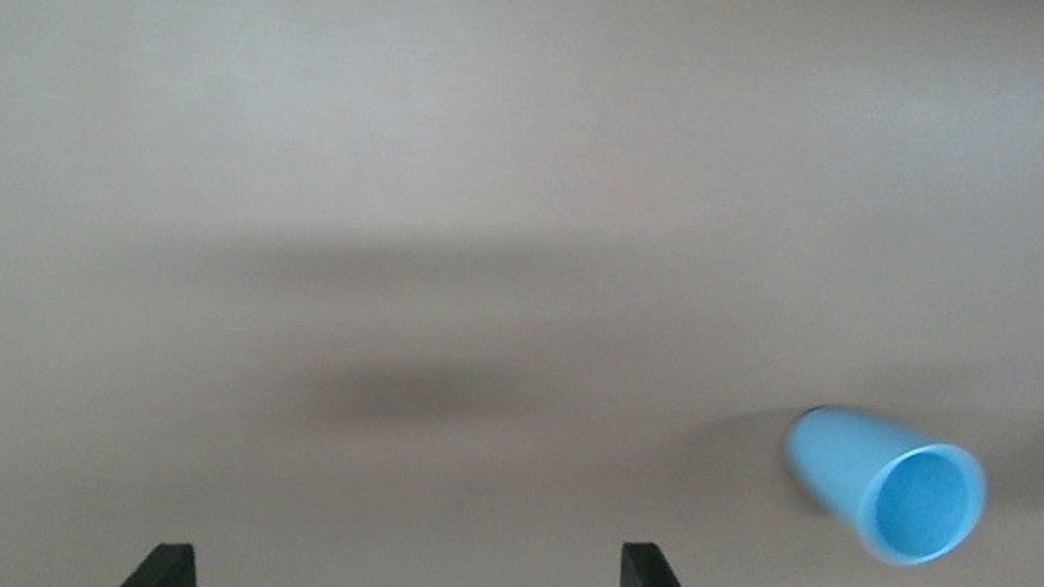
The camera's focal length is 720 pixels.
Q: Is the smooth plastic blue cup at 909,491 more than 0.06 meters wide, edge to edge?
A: yes
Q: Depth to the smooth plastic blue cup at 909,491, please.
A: 48.8 centimeters
